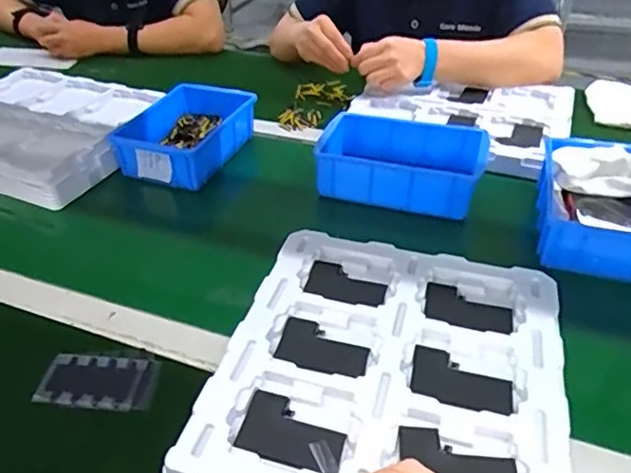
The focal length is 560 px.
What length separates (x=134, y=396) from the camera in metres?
0.453

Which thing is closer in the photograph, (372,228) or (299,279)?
(299,279)

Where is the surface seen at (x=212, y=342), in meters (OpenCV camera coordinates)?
(-0.099, 0.101, 0.519)

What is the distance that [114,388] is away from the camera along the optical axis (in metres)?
0.460

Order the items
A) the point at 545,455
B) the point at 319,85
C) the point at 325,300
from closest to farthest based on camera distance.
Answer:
the point at 545,455 → the point at 325,300 → the point at 319,85

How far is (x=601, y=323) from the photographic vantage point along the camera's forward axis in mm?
601

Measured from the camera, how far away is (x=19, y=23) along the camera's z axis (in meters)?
1.379

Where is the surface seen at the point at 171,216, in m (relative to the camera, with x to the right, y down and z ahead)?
(-0.196, -0.027, 0.743)

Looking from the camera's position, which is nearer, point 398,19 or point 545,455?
point 545,455

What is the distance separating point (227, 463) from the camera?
39.0 cm

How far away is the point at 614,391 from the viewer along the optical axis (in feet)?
2.839

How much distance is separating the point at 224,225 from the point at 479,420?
0.427m

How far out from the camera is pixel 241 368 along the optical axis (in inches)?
18.18

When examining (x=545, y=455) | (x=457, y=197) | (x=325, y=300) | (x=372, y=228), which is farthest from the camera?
(x=372, y=228)

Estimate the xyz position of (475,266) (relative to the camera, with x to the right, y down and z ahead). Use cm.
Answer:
(16.2, 3.1, 57.9)

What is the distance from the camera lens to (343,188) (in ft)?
2.294

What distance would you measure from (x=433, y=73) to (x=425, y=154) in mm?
224

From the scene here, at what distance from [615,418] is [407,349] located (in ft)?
1.932

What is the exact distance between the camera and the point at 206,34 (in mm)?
1193

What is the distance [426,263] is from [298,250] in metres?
0.133

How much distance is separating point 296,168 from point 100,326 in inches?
16.35

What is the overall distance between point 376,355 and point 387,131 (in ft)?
1.198

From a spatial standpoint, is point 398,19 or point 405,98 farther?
point 398,19
